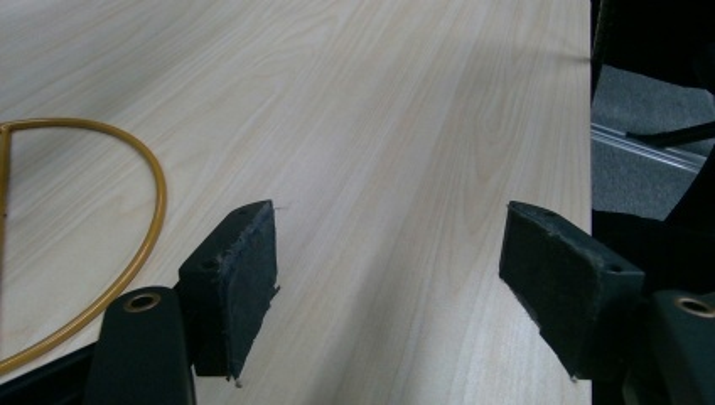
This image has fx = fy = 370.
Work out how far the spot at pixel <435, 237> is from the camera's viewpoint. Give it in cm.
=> 20.7 cm
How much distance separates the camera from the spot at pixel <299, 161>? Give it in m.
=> 0.232 m
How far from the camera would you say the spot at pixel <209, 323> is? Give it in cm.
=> 7.0 cm
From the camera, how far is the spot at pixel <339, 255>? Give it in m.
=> 0.195 m
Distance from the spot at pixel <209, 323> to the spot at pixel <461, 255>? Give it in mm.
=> 156 mm
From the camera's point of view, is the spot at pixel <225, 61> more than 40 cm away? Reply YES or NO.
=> NO
